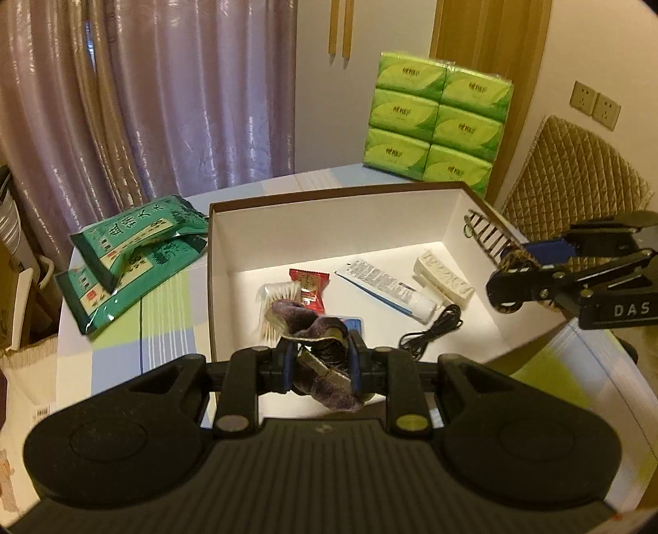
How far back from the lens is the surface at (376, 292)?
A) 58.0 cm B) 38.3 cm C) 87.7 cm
B
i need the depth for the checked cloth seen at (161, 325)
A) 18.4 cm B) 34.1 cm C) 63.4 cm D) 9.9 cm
B
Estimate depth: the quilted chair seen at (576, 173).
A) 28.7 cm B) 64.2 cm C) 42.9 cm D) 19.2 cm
B
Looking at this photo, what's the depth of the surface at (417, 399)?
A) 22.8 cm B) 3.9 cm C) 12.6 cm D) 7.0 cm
D
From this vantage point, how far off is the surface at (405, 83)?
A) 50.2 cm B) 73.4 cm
A
